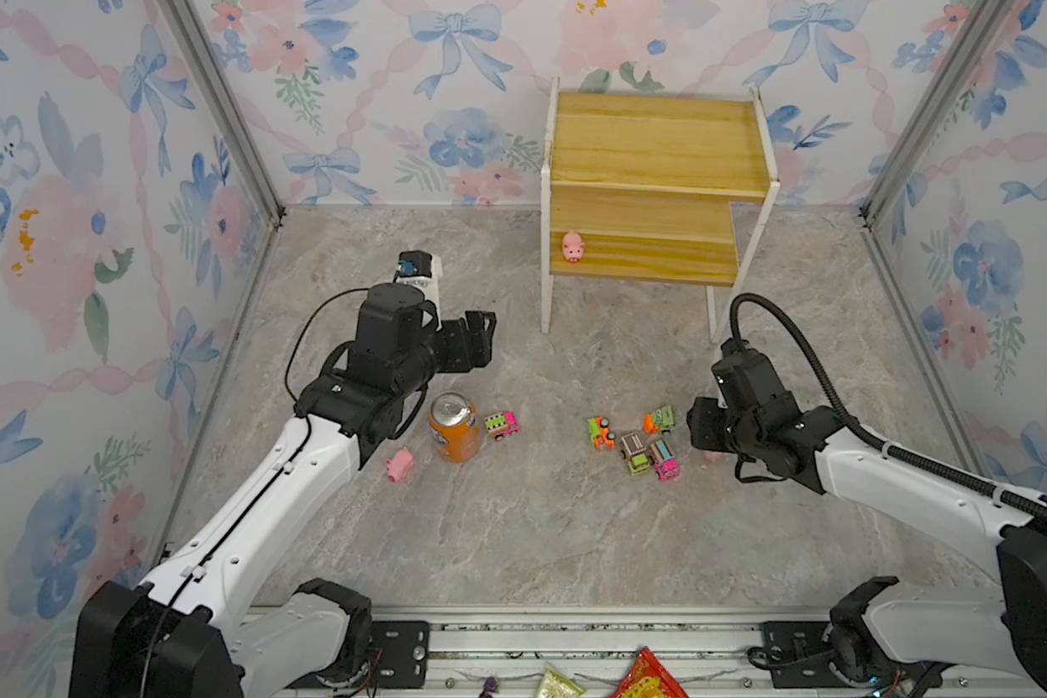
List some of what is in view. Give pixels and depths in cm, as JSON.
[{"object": "pink pig toy", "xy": [402, 461], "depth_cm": 89.1}, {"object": "orange soda can", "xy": [453, 426], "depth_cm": 83.5}, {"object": "grey green toy truck", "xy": [637, 453], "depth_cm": 88.8}, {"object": "purple small bottle", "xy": [489, 683], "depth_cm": 73.5}, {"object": "pink green toy truck", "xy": [500, 424], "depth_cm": 91.7}, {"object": "wooden two-tier shelf", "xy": [676, 189], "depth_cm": 79.7}]
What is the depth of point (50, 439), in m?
0.68
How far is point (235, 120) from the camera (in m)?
1.08
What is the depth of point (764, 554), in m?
0.84
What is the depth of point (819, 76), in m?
1.05
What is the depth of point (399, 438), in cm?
58.9
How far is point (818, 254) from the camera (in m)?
1.17
